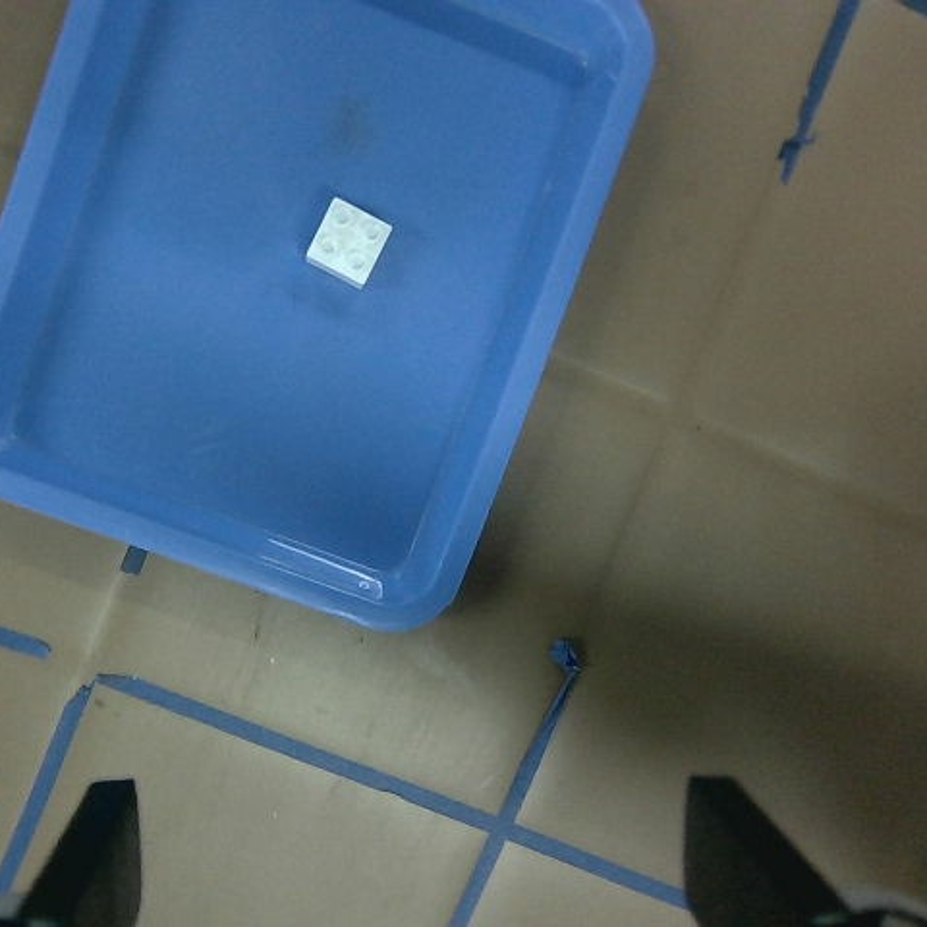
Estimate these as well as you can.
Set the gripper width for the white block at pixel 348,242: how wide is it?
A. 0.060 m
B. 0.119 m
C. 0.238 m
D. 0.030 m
D. 0.030 m

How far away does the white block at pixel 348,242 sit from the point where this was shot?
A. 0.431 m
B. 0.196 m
A. 0.431 m

